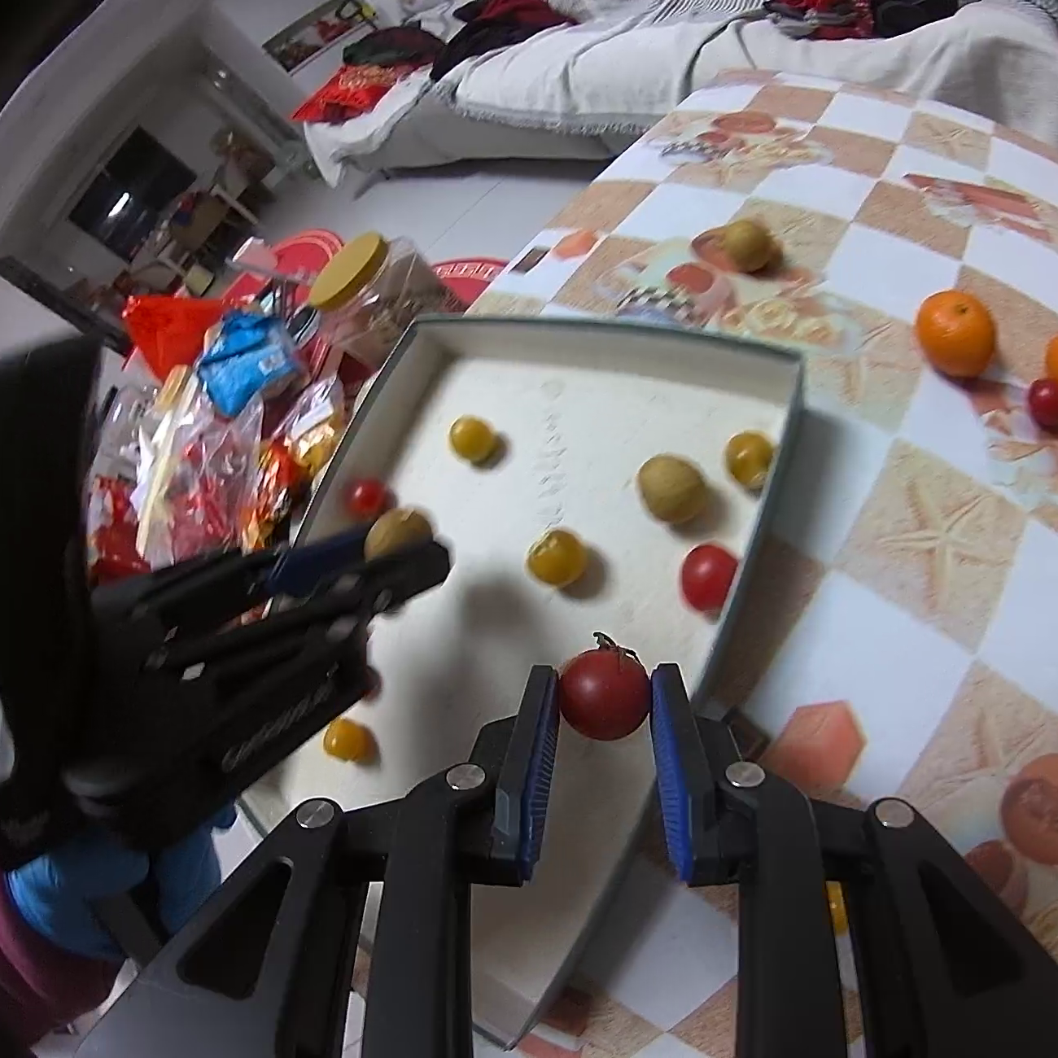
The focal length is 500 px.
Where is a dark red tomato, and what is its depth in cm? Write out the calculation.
Pixel: (710, 567)
Endpoints: (694, 608), (718, 545)
Apparent size = sqrt((718 - 694)**2 + (608 - 545)**2) = 67 px
Real size ~ 2.3 cm
Depth = focal length * real size / apparent size = 500 * 2.3 / 67 = 17.2 cm
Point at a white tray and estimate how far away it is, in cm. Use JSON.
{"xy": [583, 398], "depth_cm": 22.7}
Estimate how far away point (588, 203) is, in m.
0.286
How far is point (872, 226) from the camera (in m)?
0.204
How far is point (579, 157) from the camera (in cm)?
99.9
